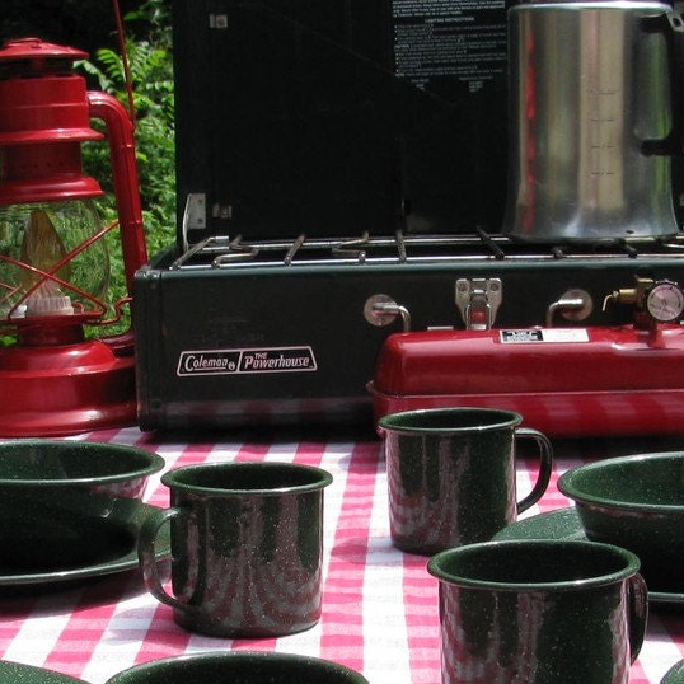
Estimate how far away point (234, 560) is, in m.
1.333
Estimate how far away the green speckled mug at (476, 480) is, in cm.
158.0
